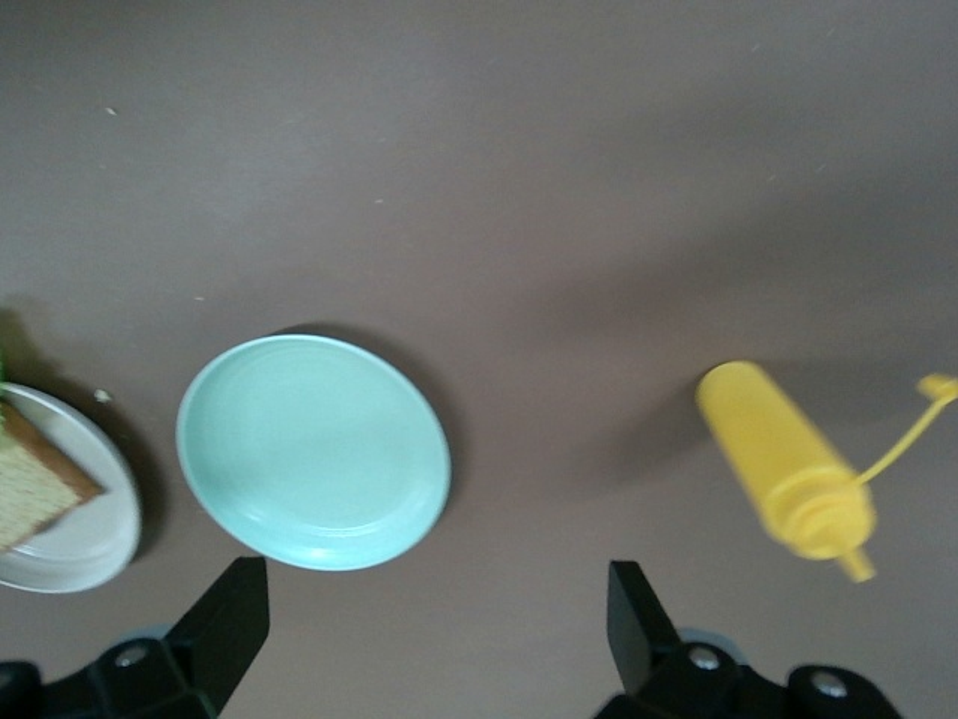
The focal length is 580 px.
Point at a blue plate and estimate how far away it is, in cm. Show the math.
Position in the image: (315, 450)
Edges: (178, 453), (448, 453)
Size in pixels = 448 - 178 = 270 px
Actual size ≈ 19.9 cm
Distance from the camera = focal length × actual size / size in pixels = 580 × 19.9 / 270 = 42.7 cm
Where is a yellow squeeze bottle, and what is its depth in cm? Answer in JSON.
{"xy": [806, 493], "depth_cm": 26.9}
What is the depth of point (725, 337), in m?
0.389
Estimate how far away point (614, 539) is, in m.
0.459
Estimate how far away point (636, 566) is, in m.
0.138
